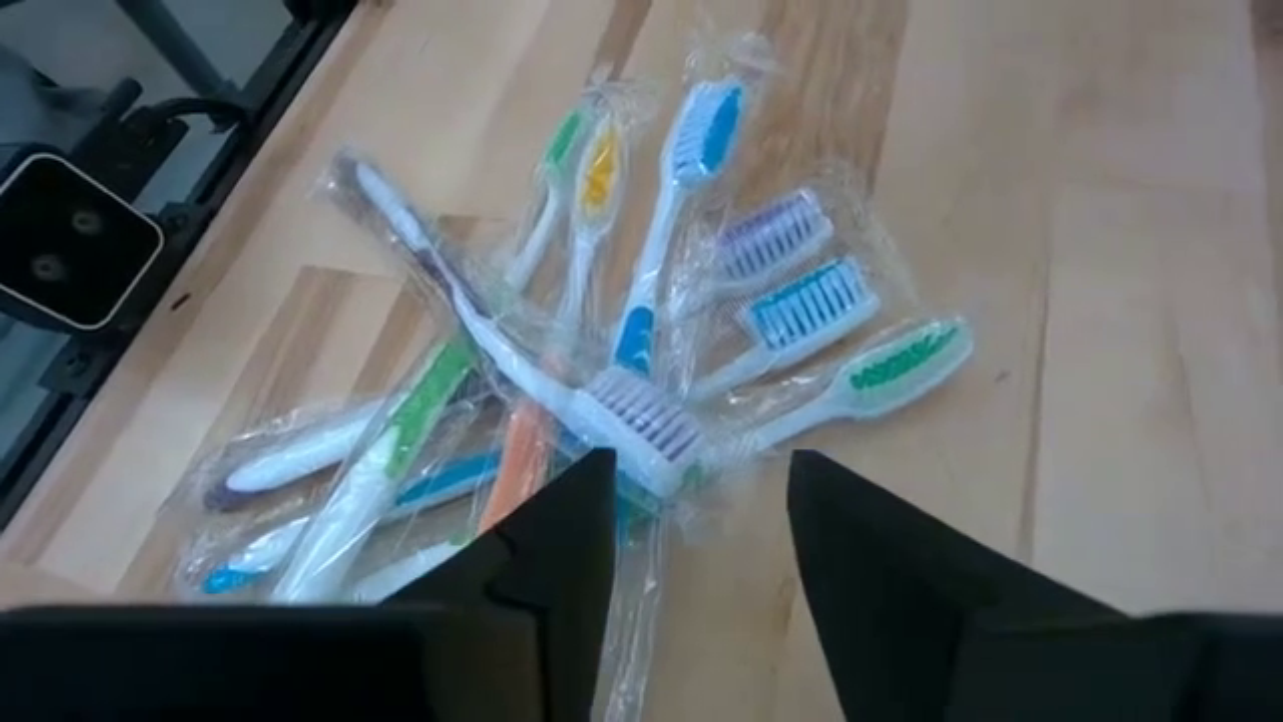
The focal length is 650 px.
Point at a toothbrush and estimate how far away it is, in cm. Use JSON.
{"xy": [798, 319], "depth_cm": 15.4}
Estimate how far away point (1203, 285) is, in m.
0.145
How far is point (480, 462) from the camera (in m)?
0.163
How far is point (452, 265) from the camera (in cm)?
19.2
